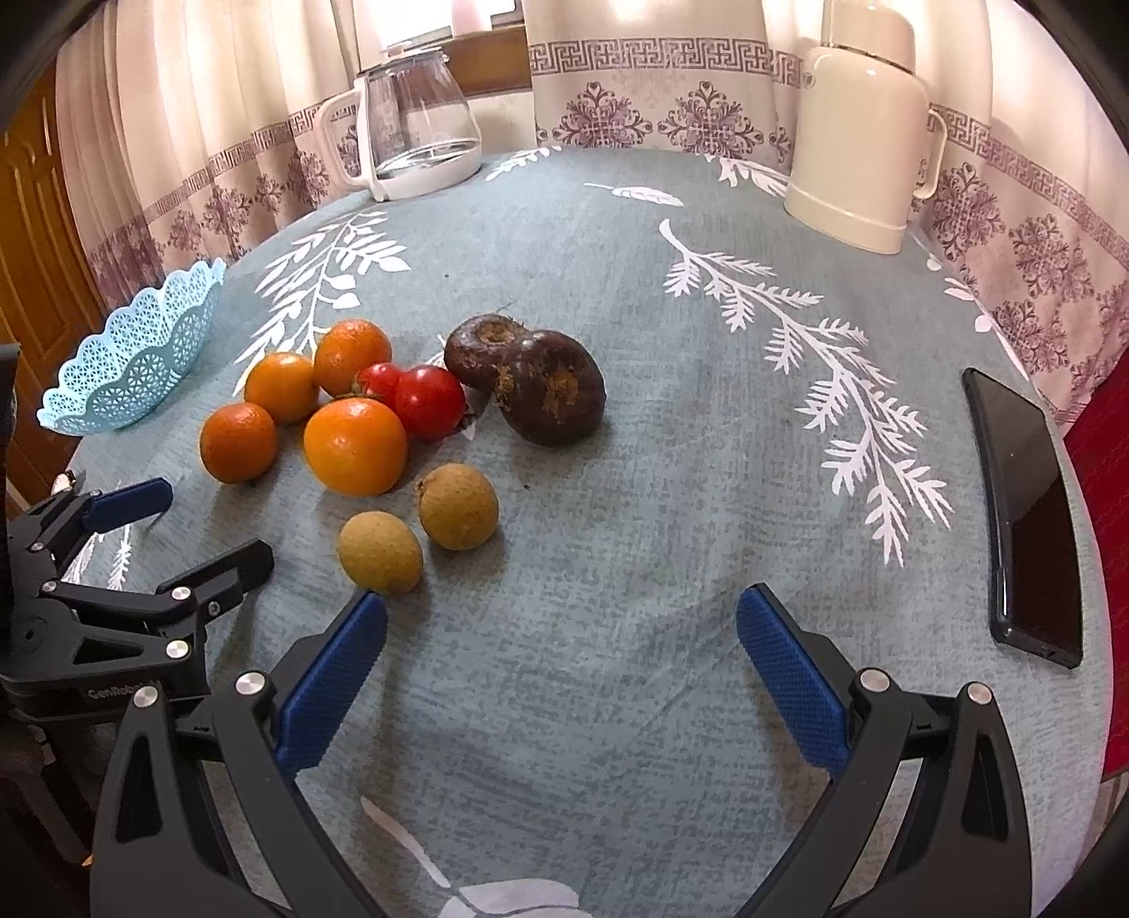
Query: Say someone nudges the small orange at (354,441) straight away from the middle of the picture. Would it slide left or right?
Result: Left
Query: To approach the small orange at (354,441) from the side facing the dark round fruit at (550,396), do I come in from the left or right, in the camera view?
Result: Right
